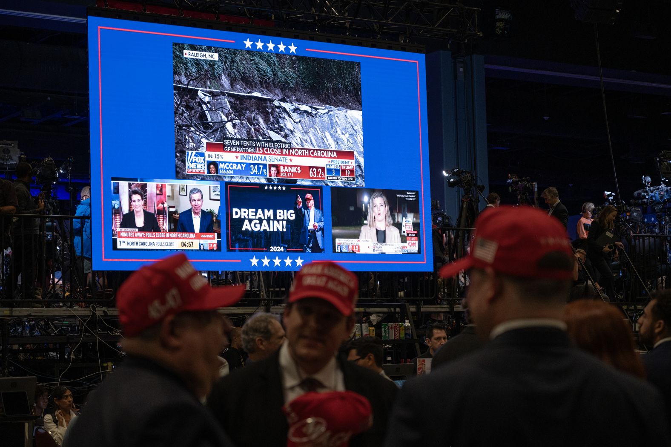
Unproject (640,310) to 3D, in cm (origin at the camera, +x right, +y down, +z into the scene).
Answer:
(411, 116, 1094)

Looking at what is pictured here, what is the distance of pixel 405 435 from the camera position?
1462 millimetres

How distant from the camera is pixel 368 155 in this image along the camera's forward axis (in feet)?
30.3

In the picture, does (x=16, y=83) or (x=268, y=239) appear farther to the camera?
(x=16, y=83)

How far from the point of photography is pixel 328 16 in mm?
9375

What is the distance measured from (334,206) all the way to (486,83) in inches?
423

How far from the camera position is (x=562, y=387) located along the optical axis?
4.91 feet

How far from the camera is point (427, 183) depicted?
9539 millimetres

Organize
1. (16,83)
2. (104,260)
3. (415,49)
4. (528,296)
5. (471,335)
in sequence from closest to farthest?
(528,296) < (471,335) < (104,260) < (415,49) < (16,83)

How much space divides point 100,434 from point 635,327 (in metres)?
9.95

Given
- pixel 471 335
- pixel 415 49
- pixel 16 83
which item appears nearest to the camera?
pixel 471 335

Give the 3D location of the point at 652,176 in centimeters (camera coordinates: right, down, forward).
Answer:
(924, -136, 2366)

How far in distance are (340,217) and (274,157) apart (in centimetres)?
100

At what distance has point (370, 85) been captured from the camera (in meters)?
9.36

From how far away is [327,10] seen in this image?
9.85m

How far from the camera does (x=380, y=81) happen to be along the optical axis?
9.40 metres

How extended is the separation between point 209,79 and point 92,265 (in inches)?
91.8

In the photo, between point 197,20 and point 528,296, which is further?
point 197,20

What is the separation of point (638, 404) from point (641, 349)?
8.02 m

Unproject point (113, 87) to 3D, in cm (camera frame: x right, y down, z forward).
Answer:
(-225, -137, 822)

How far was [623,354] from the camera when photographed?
7.32 ft

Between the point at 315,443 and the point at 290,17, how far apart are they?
28.6ft

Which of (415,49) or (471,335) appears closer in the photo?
(471,335)
